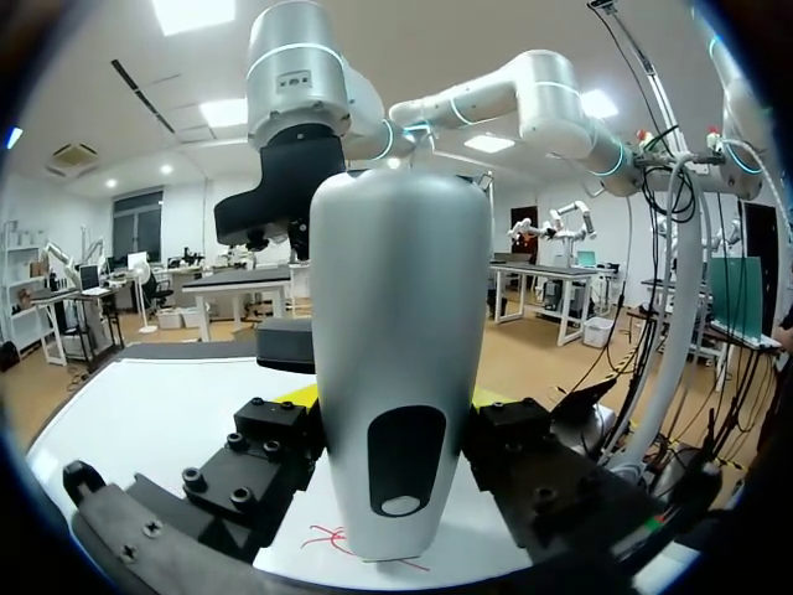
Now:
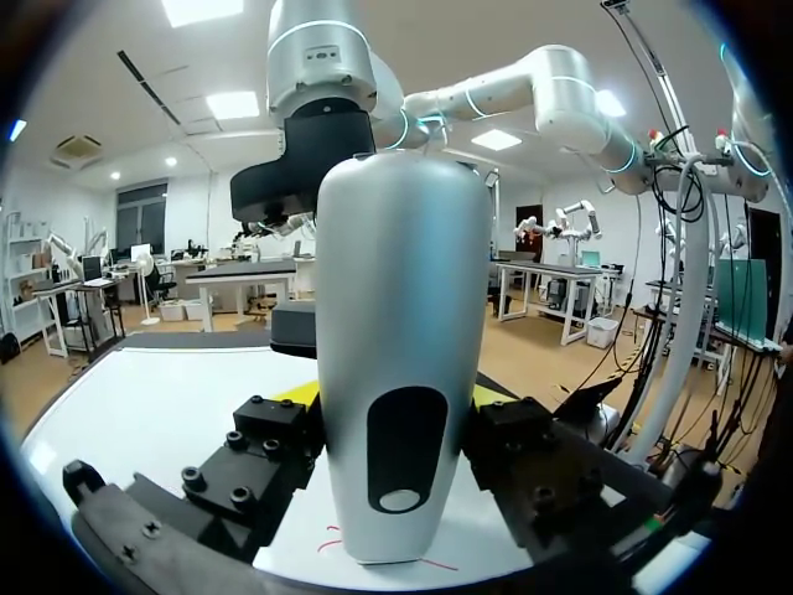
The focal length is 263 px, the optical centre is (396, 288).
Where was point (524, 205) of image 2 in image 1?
[519, 206]
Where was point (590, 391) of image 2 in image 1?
[585, 392]
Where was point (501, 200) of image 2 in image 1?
[495, 202]
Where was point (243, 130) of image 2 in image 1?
[236, 138]
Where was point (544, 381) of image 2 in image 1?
[541, 382]
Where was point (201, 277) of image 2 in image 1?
[197, 285]
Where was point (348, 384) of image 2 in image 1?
moved
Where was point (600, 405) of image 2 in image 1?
[596, 406]
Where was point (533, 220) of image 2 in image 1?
[527, 221]
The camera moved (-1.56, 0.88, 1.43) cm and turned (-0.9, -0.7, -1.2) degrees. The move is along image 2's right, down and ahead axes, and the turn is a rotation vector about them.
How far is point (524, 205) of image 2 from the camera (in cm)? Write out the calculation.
Match in image 1: (519, 206)
Lens distortion: too large to triangulate
Estimated depth ≈ 514.9 cm
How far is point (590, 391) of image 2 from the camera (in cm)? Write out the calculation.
Match in image 1: (585, 392)
Lens distortion: too large to triangulate
Estimated depth ≈ 68.2 cm
